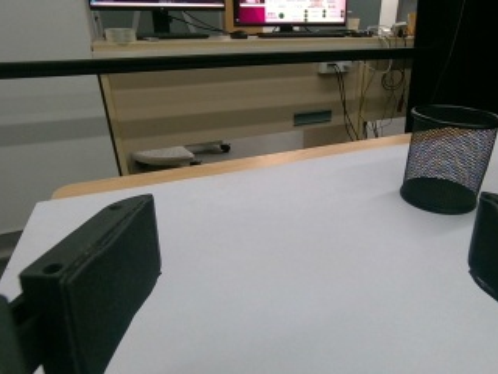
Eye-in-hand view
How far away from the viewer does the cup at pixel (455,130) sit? 32.6 cm
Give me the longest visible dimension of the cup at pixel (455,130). 12.2 cm
